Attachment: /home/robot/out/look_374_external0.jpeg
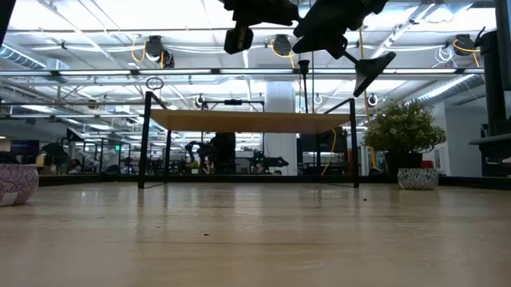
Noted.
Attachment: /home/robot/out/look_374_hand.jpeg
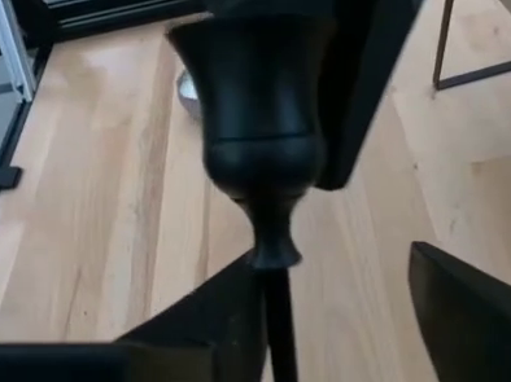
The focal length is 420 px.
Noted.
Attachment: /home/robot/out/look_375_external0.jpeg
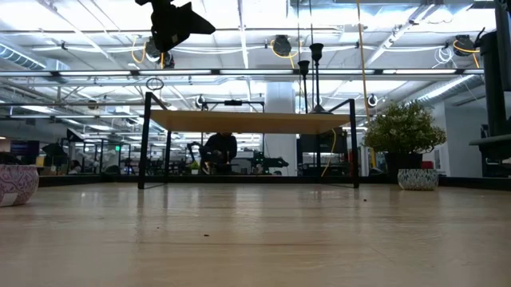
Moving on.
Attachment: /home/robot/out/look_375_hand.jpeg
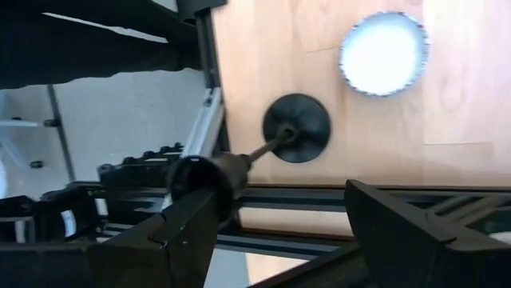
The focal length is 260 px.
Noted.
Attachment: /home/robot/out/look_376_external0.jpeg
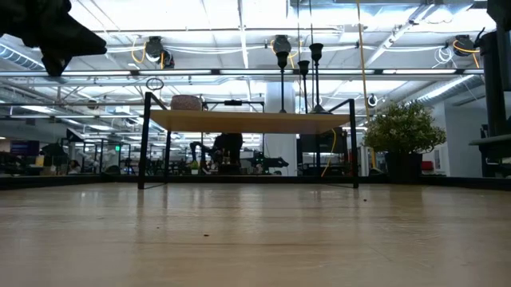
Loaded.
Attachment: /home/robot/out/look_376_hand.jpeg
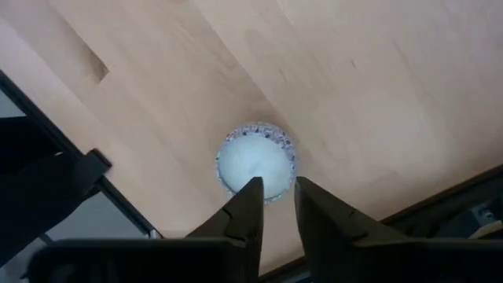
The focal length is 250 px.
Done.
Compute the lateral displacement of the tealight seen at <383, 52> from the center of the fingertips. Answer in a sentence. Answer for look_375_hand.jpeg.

The side-to-side move that centers the gripper on the tealight seen at <383, 52> is 8.1 centimeters right.

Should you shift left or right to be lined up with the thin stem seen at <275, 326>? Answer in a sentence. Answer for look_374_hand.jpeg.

Horizontally, the thin stem seen at <275, 326> is offset from the gripper to the left.

